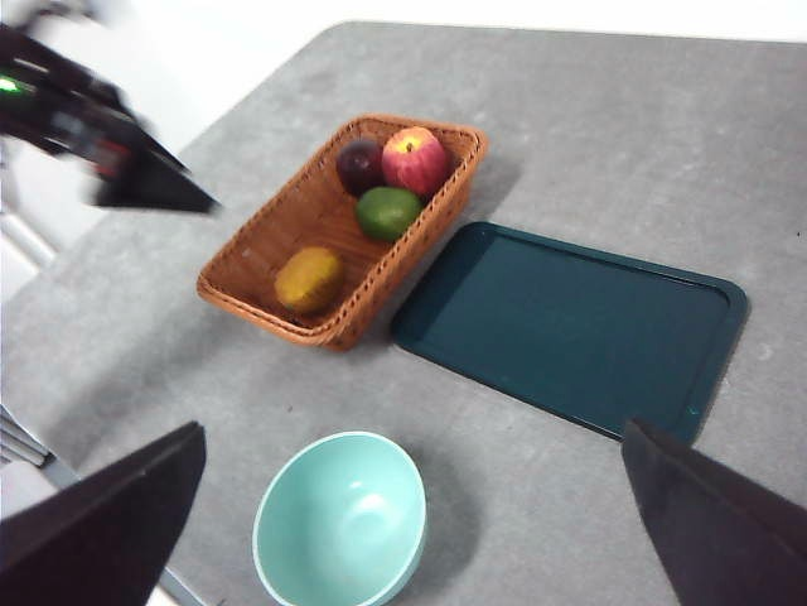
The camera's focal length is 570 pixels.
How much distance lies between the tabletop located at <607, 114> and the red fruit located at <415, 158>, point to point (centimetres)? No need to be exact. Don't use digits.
Twenty-four centimetres.

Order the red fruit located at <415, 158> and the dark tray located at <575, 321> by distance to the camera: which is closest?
The dark tray.

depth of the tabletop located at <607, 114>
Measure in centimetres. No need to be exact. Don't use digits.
Sixty-four centimetres.

